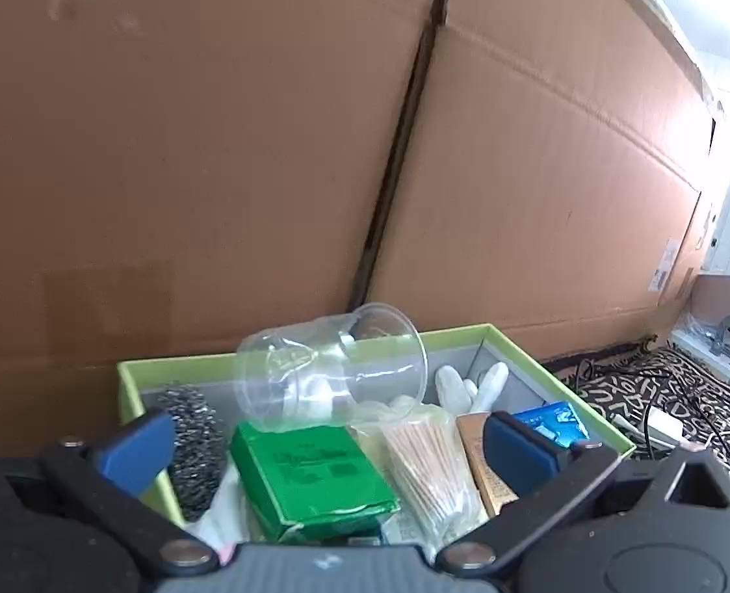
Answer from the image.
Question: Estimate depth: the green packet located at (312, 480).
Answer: 20.5 centimetres

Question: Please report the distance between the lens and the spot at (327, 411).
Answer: 26.5 centimetres

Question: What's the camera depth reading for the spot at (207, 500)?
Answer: 21.9 centimetres

